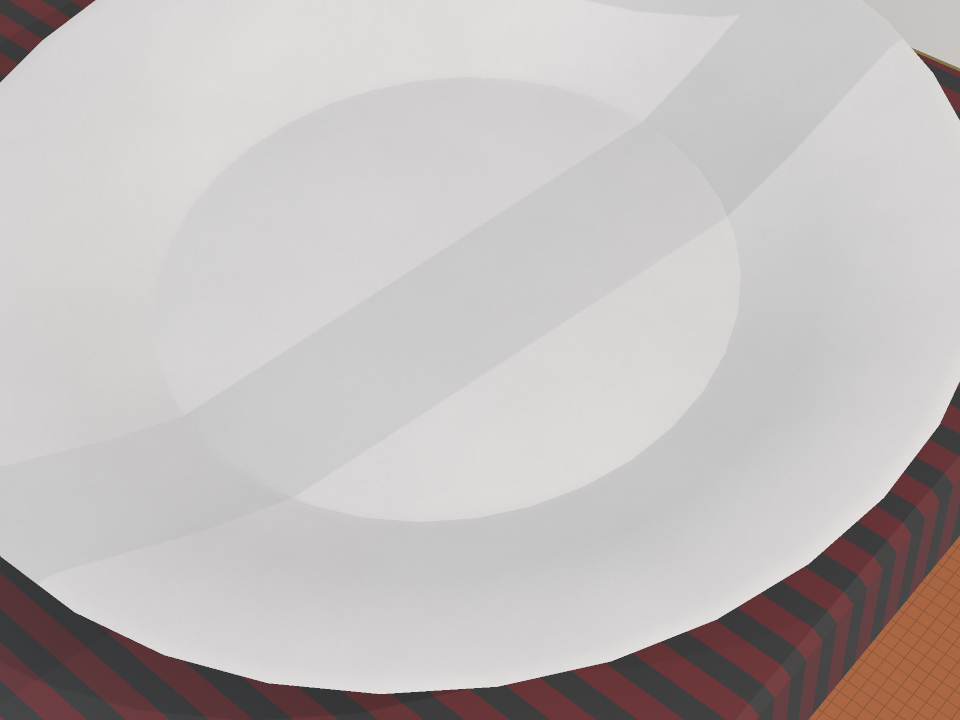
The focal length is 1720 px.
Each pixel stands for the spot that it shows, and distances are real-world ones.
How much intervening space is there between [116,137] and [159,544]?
103mm

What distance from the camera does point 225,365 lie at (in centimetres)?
32.1

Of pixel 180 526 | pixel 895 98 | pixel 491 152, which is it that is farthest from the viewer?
pixel 491 152

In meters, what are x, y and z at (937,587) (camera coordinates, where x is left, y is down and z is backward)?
(-0.276, 0.137, -1.037)

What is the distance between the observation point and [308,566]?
0.284 meters

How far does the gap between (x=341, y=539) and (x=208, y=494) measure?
0.085 feet

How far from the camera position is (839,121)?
332 millimetres

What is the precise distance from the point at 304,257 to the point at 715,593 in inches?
4.61

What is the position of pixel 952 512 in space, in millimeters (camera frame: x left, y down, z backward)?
(-84, 27, -308)

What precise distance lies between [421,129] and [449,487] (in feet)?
0.298

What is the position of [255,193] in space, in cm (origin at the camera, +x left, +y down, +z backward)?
(4.6, -3.4, -34.9)

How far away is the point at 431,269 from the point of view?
332mm

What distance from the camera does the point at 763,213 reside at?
330 millimetres

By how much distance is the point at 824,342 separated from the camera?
0.994 feet

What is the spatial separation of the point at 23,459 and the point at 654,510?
10.8 centimetres

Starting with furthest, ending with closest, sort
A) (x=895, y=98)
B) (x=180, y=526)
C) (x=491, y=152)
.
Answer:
(x=491, y=152), (x=895, y=98), (x=180, y=526)

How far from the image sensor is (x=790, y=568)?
262mm

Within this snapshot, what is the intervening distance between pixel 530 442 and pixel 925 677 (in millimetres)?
759

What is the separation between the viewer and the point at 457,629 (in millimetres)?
266

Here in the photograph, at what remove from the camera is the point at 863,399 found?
0.943 ft

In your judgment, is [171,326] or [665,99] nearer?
[171,326]

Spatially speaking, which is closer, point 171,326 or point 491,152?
point 171,326

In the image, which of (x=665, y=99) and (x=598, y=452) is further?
(x=665, y=99)
